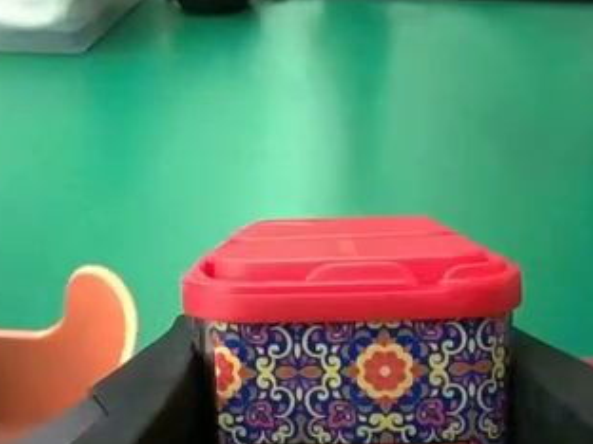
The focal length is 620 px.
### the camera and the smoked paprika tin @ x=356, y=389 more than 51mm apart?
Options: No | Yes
Yes

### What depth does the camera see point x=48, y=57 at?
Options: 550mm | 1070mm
550mm

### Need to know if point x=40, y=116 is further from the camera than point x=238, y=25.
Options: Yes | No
No

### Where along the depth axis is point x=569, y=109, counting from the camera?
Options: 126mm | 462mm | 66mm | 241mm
462mm

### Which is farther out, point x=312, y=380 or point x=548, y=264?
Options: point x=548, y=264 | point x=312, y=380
point x=548, y=264

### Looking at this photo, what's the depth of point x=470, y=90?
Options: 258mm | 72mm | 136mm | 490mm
490mm

